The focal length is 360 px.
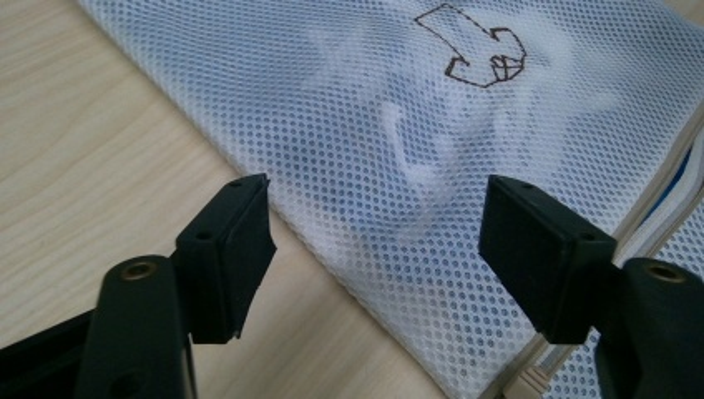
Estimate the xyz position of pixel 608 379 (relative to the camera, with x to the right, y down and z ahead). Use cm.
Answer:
(4.7, 3.3, 6.6)

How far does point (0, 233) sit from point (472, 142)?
0.21 m

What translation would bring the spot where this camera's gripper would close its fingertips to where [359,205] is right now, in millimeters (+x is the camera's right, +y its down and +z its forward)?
(-7, 1, 54)

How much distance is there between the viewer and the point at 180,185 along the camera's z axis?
0.545ft

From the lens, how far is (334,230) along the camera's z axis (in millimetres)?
161

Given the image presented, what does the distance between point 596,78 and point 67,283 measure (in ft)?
0.94

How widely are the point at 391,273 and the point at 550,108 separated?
0.13 m

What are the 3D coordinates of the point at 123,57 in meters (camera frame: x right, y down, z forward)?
(-0.121, -0.075, 0.189)

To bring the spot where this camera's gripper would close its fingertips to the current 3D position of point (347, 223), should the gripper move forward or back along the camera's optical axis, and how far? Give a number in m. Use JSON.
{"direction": "forward", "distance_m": 0.051}

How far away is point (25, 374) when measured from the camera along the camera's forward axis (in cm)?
6.1

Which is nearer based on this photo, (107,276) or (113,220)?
(107,276)

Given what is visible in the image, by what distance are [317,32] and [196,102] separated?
0.252 ft

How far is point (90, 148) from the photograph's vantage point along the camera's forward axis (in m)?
0.17

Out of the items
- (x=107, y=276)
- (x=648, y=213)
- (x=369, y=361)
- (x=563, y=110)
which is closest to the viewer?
(x=107, y=276)

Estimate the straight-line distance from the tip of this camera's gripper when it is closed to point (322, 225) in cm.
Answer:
5.5

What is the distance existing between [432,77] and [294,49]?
0.250 ft

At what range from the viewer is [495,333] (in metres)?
0.15

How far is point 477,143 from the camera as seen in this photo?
185 millimetres

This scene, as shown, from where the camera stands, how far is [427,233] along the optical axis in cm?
16.3

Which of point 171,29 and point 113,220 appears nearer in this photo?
point 113,220

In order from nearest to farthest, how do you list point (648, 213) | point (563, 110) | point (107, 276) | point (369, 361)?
1. point (107, 276)
2. point (369, 361)
3. point (648, 213)
4. point (563, 110)

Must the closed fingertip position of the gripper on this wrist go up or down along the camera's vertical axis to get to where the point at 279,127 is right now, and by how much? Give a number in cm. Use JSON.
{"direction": "up", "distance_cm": 3.7}

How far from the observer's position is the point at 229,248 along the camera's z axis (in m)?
0.08

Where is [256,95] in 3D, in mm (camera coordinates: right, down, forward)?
(-48, -52, 180)

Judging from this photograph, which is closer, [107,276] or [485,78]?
[107,276]

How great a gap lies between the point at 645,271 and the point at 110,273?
0.10 metres

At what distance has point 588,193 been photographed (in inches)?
6.97
